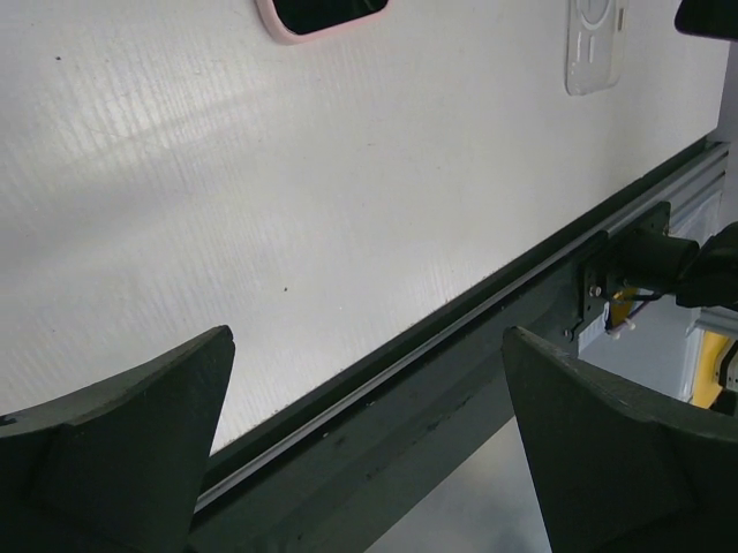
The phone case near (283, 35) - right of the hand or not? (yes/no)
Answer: no
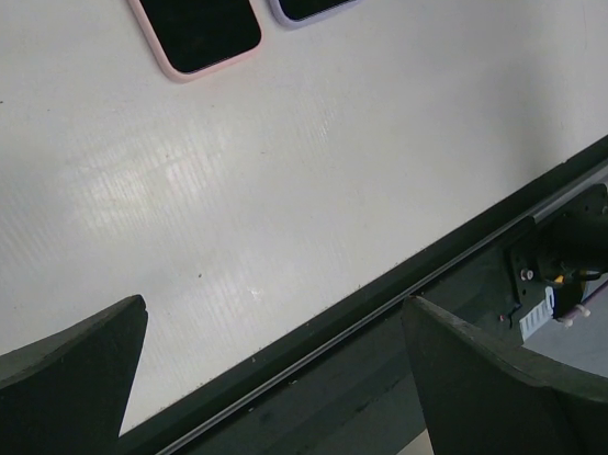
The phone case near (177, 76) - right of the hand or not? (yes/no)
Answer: no
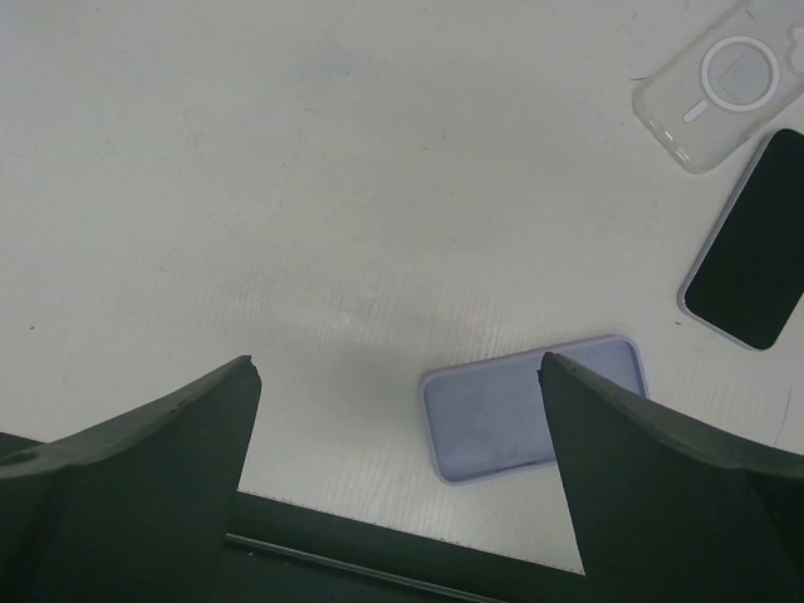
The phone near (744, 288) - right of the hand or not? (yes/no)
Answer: yes
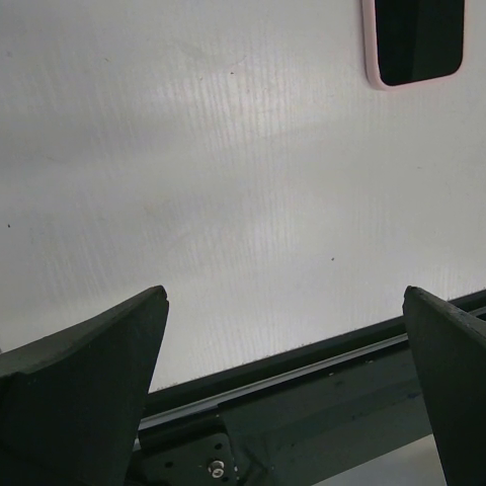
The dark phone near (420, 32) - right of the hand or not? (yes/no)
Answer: yes
